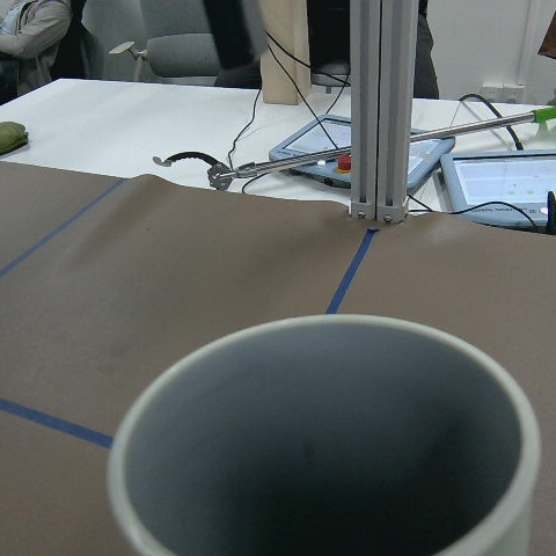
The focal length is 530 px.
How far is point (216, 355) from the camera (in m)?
0.138
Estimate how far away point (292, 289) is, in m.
0.569
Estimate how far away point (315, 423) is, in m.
0.153
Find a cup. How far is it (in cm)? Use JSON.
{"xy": [330, 433], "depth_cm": 15.4}
